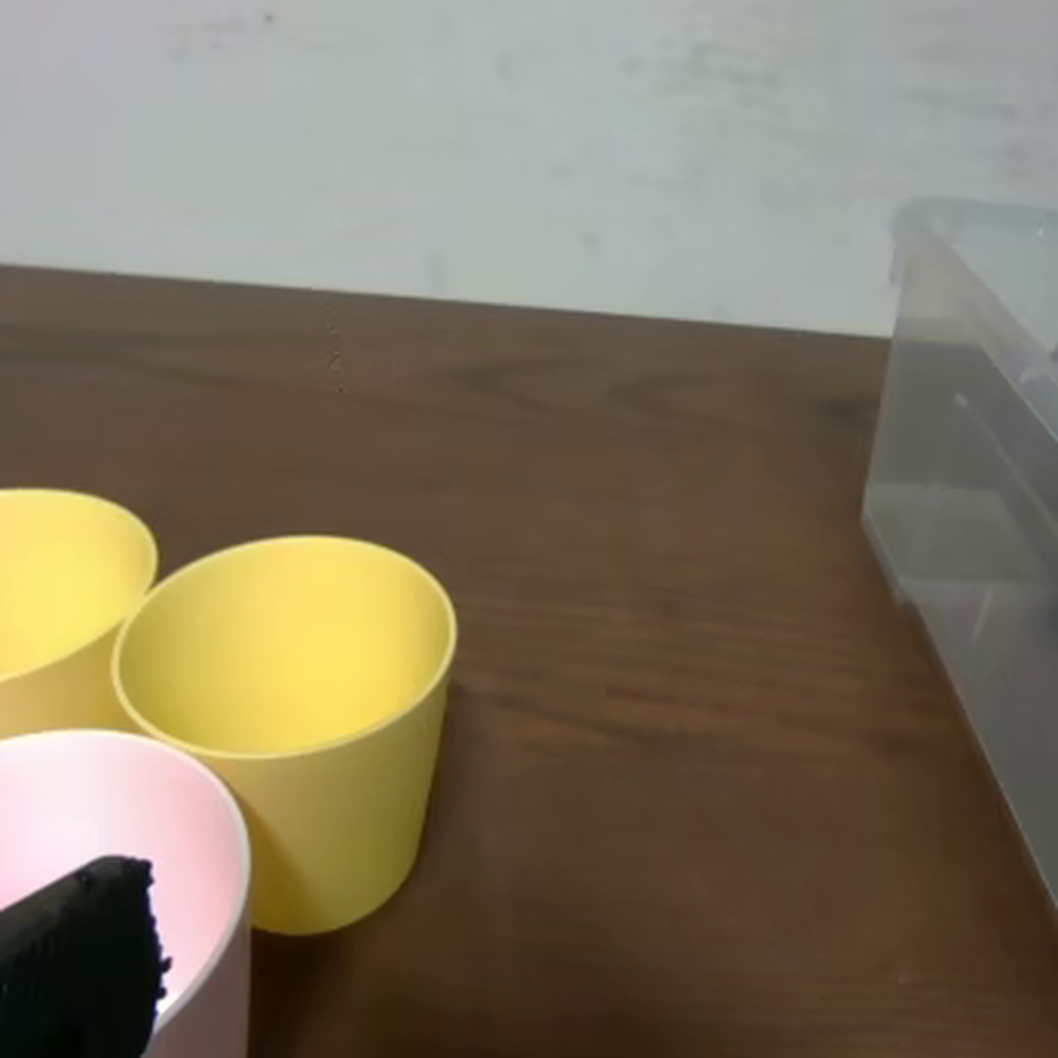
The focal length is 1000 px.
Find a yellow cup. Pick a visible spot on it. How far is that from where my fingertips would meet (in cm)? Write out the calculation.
Where the fingertips would meet: pixel (603, 904), depth ≈ 9.5 cm
Yellow cup: pixel (288, 643), depth ≈ 27.4 cm
Ahead = object depth - fingertip depth = 27.4 - 9.5 = 17.9 cm
Right of the fingertips ≈ -8.9 cm
Down from the fingertips ≈ -0.9 cm
Distance = sqrt(ahead^2 + right^2 + down^2) = sqrt(17.9^2 + (-8.9)^2 + (-0.9)^2) = 20.0 cm
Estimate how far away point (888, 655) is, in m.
0.380
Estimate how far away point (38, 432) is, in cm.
44.3
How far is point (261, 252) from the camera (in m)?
0.581
